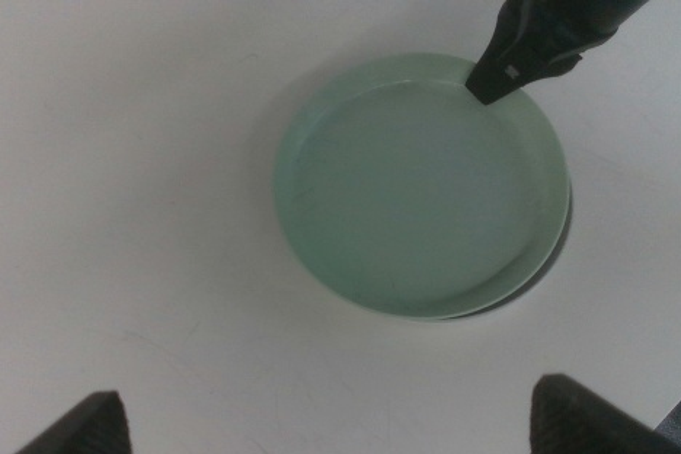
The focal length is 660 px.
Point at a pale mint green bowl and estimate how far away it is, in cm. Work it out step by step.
Position in the image: (415, 184)
Edge pixels: (276, 167), (569, 203)
Apparent size = √((569 − 276)² + (203 − 167)²) = 295 px
Actual size ≈ 19.5 cm
Distance from the camera = focal length × actual size ÷ apparent size = 660 × 19.5 ÷ 295 = 43.6 cm
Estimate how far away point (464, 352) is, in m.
0.407
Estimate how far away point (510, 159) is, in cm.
46.0
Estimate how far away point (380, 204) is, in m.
0.452
